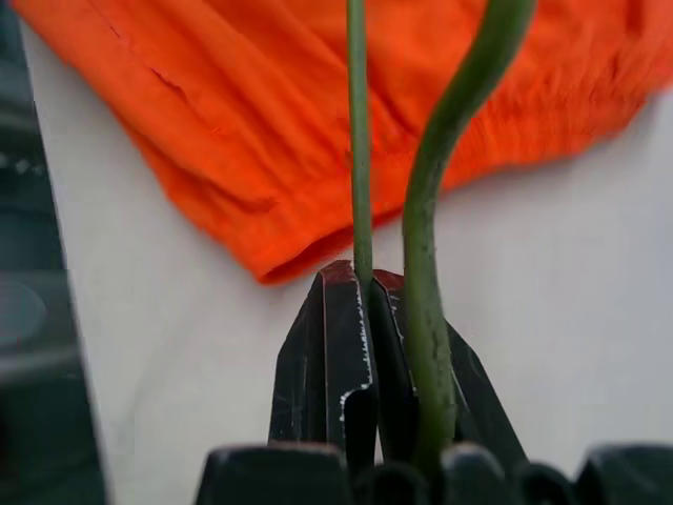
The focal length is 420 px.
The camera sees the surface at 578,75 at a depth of 21 cm.
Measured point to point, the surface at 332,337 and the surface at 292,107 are 15 cm apart.
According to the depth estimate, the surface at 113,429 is 18 cm from the camera.
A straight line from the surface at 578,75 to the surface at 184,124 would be 19 cm long.
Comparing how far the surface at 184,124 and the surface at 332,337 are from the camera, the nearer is the surface at 332,337.
